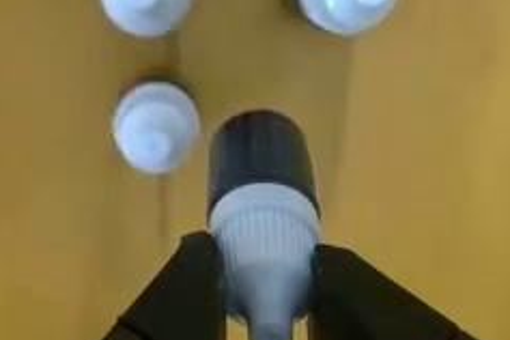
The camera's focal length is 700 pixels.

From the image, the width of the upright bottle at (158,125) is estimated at 0.7 inches.
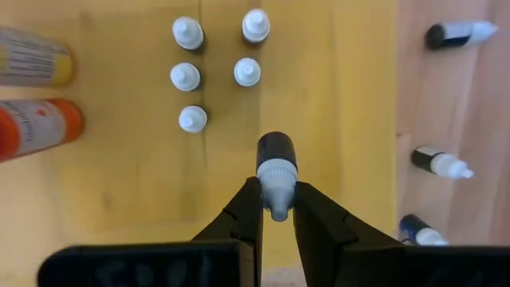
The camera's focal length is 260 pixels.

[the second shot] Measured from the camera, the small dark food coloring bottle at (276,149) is 4.5 inches away.
